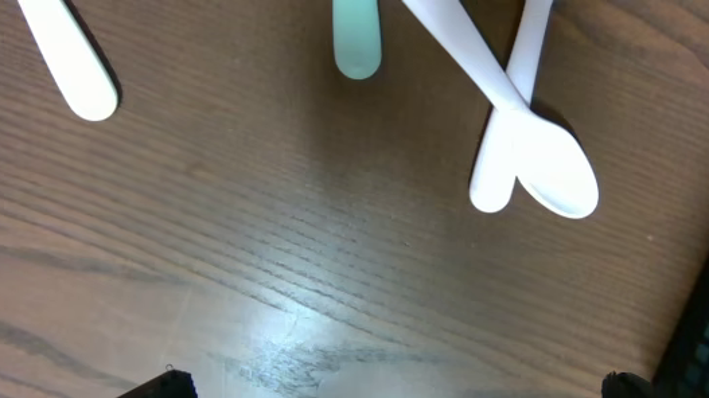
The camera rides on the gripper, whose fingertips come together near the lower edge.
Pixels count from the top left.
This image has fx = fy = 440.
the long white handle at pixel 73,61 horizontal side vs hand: Left.
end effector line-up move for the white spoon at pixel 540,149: Right by 72 mm and up by 19 mm.
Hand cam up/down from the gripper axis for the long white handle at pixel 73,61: Up.
